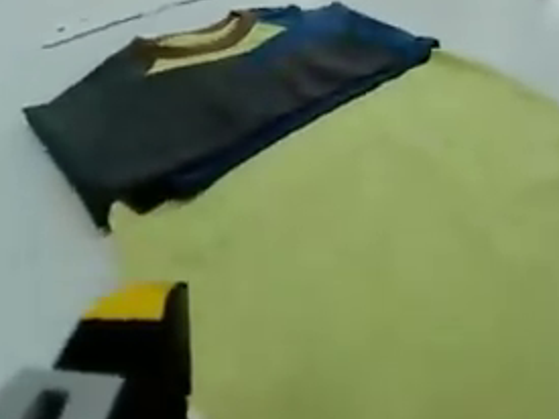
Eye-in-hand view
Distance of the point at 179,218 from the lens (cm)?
~23.8cm
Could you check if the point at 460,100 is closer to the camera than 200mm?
no
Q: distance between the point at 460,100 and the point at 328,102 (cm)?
~11.1cm
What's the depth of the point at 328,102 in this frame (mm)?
~313mm
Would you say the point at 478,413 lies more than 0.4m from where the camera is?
no
